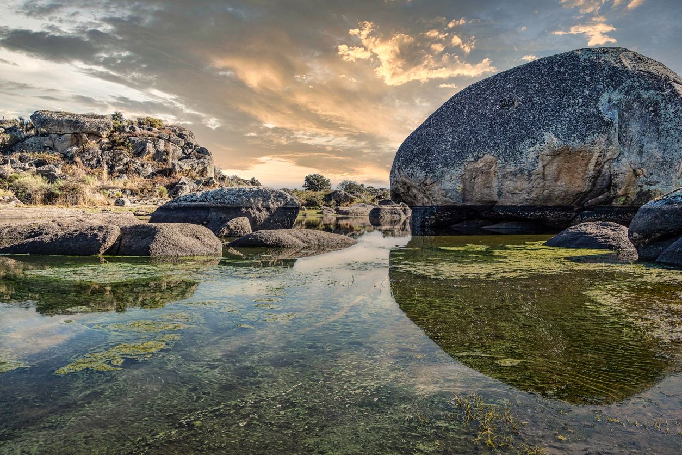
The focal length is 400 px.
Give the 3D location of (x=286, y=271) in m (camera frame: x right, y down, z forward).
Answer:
(-0.63, 0.51, 4.72)

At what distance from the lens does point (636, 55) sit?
30.3ft

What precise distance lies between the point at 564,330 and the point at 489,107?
8225 millimetres

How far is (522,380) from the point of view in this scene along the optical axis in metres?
1.82

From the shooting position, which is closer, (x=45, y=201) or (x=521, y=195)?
(x=521, y=195)

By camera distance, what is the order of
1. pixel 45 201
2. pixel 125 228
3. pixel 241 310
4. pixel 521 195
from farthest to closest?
pixel 45 201 > pixel 521 195 > pixel 125 228 > pixel 241 310

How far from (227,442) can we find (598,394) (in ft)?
4.93

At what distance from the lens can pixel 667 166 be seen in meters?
8.52

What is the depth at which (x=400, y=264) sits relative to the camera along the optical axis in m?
5.21

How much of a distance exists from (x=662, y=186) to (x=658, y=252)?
433 centimetres

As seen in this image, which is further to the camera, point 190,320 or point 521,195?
point 521,195

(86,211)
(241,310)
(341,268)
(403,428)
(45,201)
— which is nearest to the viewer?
(403,428)

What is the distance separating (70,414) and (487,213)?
9.51 meters

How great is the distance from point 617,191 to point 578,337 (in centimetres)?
815

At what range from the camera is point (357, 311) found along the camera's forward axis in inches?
117

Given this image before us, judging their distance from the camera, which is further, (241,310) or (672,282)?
(672,282)

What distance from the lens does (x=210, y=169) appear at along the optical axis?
39406 mm

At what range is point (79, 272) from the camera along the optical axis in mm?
4414

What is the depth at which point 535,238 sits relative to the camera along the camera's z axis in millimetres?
8680

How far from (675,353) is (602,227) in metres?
5.66

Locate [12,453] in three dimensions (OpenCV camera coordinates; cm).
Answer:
(-106, 73, 129)

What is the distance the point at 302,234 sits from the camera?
778 centimetres

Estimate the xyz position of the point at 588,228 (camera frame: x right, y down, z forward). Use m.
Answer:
(4.23, 0.02, 6.89)
